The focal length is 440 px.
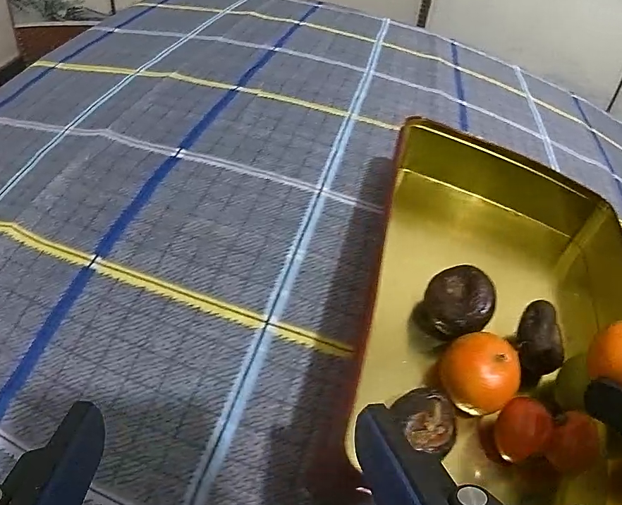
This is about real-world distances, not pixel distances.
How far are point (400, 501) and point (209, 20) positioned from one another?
1.801 ft

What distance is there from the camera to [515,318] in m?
0.244

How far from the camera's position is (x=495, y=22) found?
79.7 centimetres

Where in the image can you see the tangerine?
(619, 357)

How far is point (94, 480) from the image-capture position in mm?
145

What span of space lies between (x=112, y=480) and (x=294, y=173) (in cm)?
22.0

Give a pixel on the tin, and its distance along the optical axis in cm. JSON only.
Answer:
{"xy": [494, 176], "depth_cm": 29.4}

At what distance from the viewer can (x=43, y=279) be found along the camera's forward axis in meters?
0.205

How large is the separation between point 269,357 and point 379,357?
0.055 metres

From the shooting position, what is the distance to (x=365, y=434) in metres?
0.106

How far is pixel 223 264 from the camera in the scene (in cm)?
23.2

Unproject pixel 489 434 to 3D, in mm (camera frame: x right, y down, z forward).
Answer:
(94, 87, 192)

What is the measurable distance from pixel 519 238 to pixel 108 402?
0.284 metres

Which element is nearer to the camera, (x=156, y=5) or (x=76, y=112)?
(x=76, y=112)

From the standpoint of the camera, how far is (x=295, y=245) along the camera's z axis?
0.250 metres

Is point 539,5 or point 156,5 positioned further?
point 539,5

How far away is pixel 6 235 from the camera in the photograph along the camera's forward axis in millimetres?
218

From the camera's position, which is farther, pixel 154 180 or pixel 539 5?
pixel 539 5

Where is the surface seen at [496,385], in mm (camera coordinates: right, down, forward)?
(87, 57, 179)
